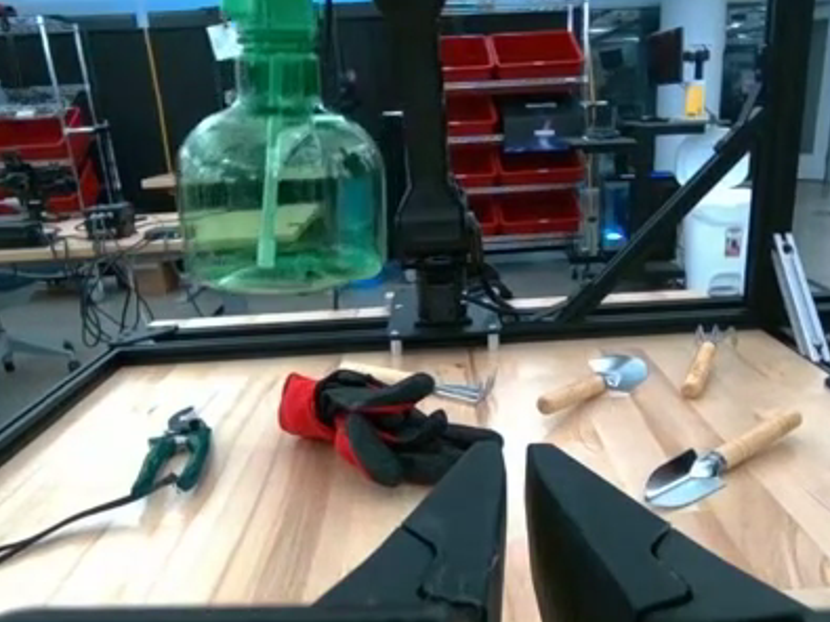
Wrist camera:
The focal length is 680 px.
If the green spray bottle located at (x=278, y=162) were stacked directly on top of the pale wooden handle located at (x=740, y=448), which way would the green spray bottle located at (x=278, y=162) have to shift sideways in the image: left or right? right
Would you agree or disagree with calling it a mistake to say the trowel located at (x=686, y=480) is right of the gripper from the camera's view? disagree
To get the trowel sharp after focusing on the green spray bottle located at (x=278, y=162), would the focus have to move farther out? yes
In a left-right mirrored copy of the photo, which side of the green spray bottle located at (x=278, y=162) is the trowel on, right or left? left
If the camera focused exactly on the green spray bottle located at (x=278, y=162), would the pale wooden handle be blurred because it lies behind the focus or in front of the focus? behind the focus
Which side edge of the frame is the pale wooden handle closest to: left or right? right
